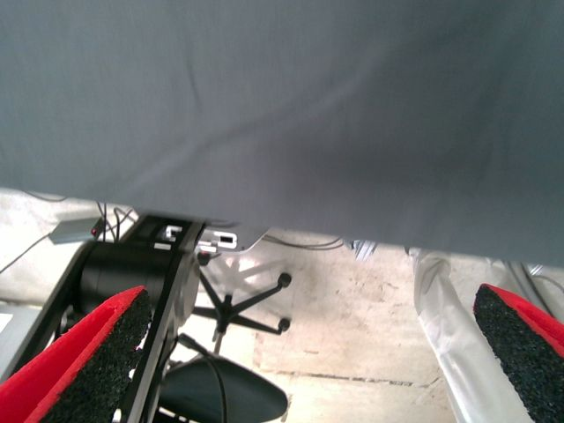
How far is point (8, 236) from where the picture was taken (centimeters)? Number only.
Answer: 157.6
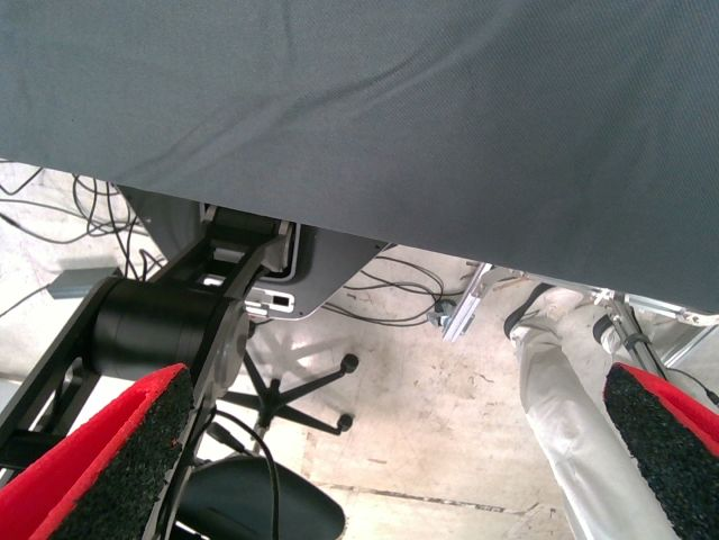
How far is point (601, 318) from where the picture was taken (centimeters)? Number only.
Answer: 139.5
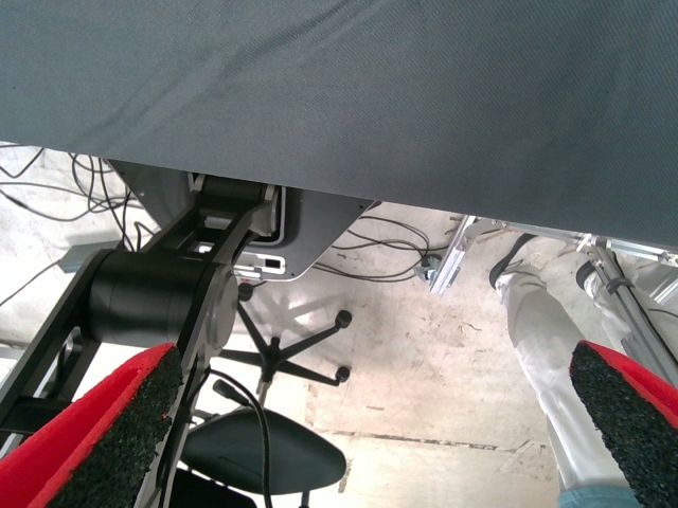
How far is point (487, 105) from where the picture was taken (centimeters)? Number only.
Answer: 17.5
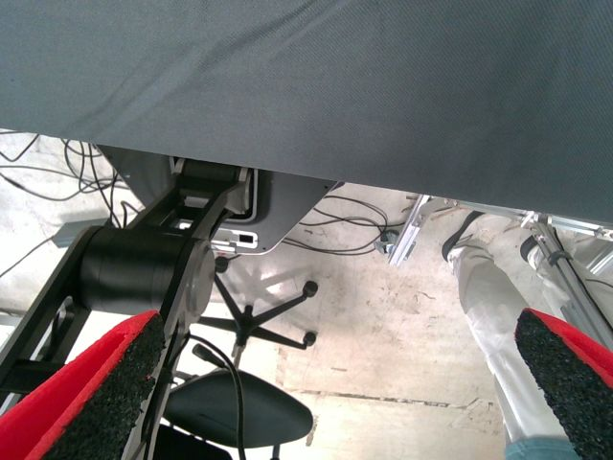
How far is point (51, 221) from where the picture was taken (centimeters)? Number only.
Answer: 148.0
